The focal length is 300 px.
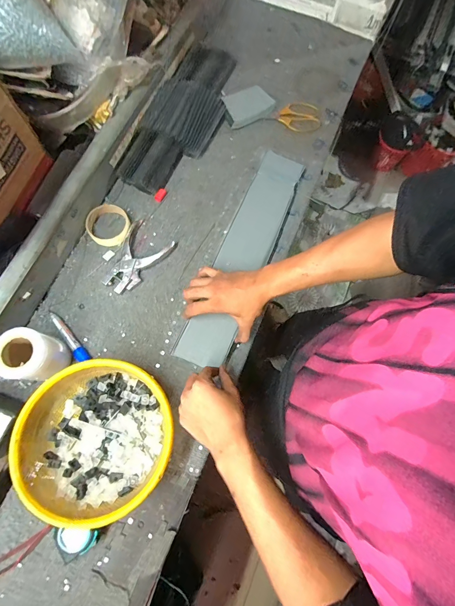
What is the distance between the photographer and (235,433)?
0.417 meters

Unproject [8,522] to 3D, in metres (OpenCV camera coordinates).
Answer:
(-0.353, 0.355, 0.490)

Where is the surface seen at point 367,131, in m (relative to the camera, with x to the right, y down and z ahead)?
(0.754, -0.923, 1.631)

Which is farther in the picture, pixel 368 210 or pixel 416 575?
pixel 368 210

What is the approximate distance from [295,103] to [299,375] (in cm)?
70.3

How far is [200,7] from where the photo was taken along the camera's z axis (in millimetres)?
767

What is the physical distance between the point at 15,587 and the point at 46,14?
35.71 inches

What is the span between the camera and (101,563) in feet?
1.585

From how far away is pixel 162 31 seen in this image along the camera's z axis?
2.274 ft

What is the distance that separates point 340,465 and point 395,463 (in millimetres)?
65

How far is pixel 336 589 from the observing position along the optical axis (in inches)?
12.72

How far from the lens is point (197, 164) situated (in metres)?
0.694

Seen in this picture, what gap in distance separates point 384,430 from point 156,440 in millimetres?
385

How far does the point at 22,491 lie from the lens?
0.419 metres

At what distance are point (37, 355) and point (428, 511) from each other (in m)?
0.528

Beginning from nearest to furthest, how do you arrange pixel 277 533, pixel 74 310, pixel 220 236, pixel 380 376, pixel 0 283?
pixel 380 376
pixel 277 533
pixel 0 283
pixel 74 310
pixel 220 236

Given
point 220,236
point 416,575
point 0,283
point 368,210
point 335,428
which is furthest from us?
point 368,210

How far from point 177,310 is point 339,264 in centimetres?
31.3

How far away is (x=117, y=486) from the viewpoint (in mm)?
475

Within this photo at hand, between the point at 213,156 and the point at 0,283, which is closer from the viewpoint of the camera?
the point at 0,283

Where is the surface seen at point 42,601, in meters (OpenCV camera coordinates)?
(-0.283, 0.457, 0.465)

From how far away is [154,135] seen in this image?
668mm

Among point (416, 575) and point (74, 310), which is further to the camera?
point (74, 310)
